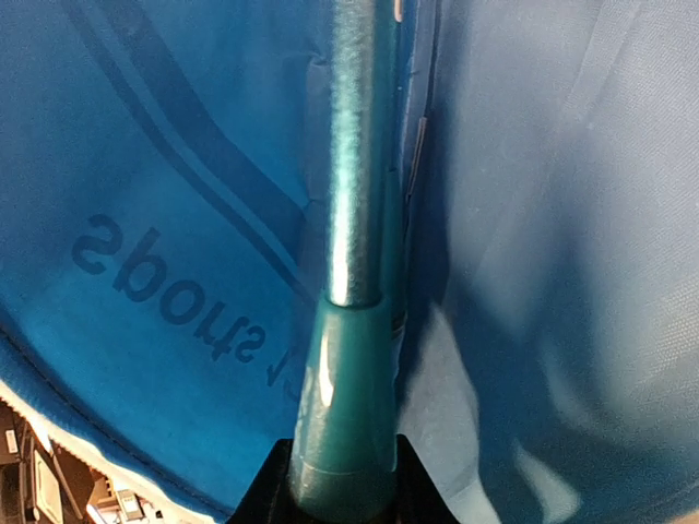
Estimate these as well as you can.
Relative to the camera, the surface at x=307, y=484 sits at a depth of 0.064 metres.
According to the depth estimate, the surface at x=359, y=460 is 0.063 metres from the camera.
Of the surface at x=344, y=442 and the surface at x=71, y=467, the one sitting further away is the surface at x=71, y=467.
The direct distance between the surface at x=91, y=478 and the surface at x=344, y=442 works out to 1.148 metres.
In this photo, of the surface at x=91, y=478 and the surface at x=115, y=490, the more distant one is the surface at x=115, y=490.
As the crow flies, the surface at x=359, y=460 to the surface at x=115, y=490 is 3.679 metres.
